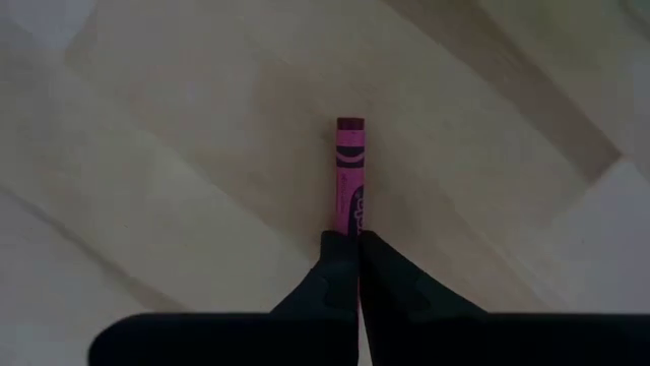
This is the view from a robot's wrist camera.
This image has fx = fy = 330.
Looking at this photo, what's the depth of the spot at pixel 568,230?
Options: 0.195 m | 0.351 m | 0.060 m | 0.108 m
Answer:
0.108 m
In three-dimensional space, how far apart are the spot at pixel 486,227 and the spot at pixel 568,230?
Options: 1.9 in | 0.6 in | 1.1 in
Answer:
1.1 in
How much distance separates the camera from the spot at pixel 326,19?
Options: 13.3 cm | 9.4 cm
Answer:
9.4 cm
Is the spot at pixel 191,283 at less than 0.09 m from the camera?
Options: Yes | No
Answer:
No
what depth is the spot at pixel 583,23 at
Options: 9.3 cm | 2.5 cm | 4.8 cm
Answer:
9.3 cm
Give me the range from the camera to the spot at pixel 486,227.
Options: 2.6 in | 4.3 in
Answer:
4.3 in
